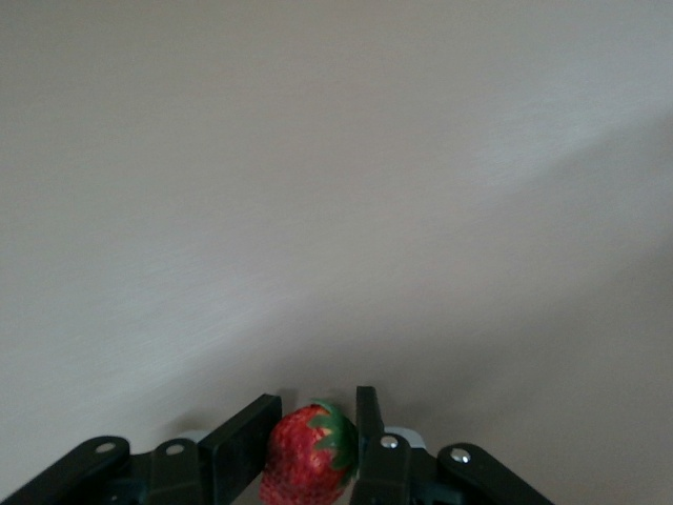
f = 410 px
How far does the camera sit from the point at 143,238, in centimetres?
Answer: roughly 16.9 centimetres
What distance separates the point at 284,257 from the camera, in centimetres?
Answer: roughly 17.6 centimetres
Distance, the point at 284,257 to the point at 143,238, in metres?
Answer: roughly 0.059 metres
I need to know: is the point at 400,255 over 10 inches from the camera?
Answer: no
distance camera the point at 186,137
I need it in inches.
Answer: roughly 7.2 inches
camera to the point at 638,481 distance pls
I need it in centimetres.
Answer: roughly 17.4 centimetres
